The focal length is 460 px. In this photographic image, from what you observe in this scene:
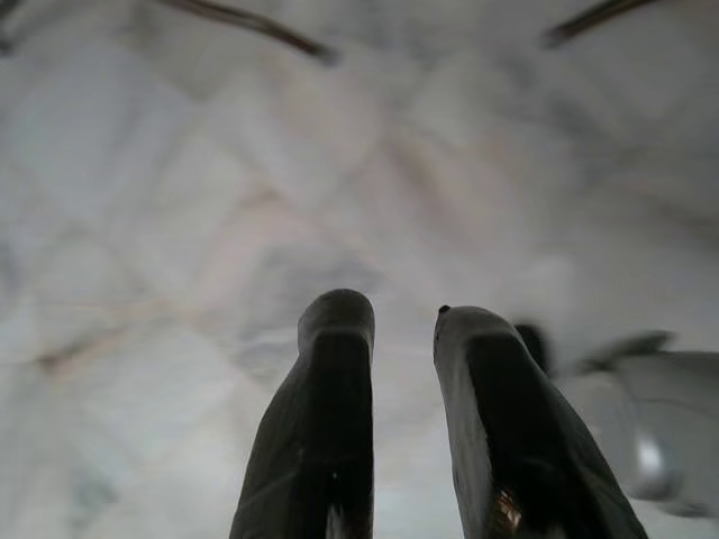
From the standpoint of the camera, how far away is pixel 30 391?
85.2cm

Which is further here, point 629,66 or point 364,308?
point 629,66

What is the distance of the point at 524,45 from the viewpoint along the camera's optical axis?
2.556ft

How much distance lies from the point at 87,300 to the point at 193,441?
0.323 metres

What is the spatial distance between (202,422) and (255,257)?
296 millimetres

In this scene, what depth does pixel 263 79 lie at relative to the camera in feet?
2.608

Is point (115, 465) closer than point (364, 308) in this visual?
No

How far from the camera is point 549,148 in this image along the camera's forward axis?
2.537 feet

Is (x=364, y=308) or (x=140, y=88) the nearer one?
(x=364, y=308)

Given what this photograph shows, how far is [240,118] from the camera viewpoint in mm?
798

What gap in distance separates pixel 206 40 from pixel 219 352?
54.9cm

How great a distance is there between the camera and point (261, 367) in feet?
2.492

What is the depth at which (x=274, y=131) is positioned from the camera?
78.7 cm

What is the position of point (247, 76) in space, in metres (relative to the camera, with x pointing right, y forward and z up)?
(-0.202, 0.799, 0.333)

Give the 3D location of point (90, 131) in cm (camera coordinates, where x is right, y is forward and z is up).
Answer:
(-50.7, 85.0, 25.3)

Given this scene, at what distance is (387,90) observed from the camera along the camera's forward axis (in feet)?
2.538

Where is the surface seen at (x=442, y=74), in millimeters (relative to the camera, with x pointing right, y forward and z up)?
(132, 775, 327)

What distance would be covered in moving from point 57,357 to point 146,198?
1.112 ft

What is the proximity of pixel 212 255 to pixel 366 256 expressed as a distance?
0.889ft

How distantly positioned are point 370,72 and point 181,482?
77.1cm

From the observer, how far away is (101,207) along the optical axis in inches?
32.91
